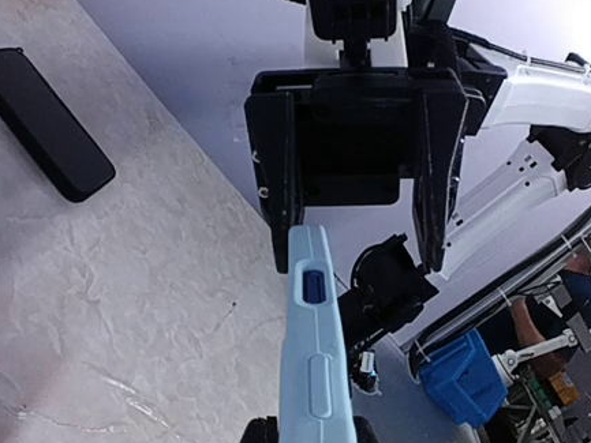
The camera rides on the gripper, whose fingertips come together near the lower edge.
tell me up or down in the wrist image to point at the phone
Answer:
Up
The phone is on the left or the right of the end effector?
Answer:
Left
How far must you still advance to be level with the phone? Roughly is fine.
Answer:
Approx. 27 cm
